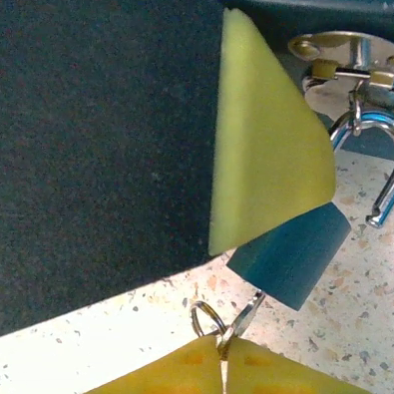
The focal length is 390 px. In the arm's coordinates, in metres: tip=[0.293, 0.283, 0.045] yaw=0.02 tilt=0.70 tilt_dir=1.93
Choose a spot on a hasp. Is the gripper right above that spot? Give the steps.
Hasp: pixel (357, 53)
Where the gripper would land: (254, 343)
Offset right in the image ≈ 0.032 m
Offset up in the image ≈ 0.055 m
Image right, in the arm's axes = (cos(yaw), sin(yaw)) = (cos(0.02), sin(0.02)) = (1.000, 0.020)
Image up, in the arm's axes = (-sin(yaw), cos(yaw)) = (-0.020, 1.000)
Move = offset right * image right + offset up * image up = 0.032 * (1.000, 0.020) + 0.055 * (-0.020, 1.000) = (0.031, 0.056) m
Goal = tip + move = (0.293, 0.283) + (0.031, 0.056) = (0.324, 0.339) m
Distance to move = sqrt(0.031^2 + 0.056^2) = 0.064 m
Lined up (within 0.02 m)? 0.064 >= 0.02, so no
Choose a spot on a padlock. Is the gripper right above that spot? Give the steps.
Padlock: pixel (289, 257)
Where the gripper would land: (254, 343)
Offset right in the image ≈ 0.016 m
Offset up in the image ≈ 0.024 m
Image right, in the arm's axes = (cos(yaw), sin(yaw)) = (cos(0.02), sin(0.02)) = (1.000, 0.020)
Image up, in the arm's axes = (-sin(yaw), cos(yaw)) = (-0.020, 1.000)
Move = offset right * image right + offset up * image up = 0.016 * (1.000, 0.020) + 0.024 * (-0.020, 1.000) = (0.016, 0.024) m
Goal = tip + move = (0.293, 0.283) + (0.016, 0.024) = (0.309, 0.307) m
Distance to move = sqrt(0.016^2 + 0.024^2) = 0.029 m
Lined up (within 0.02 m)? 0.029 >= 0.02, so no
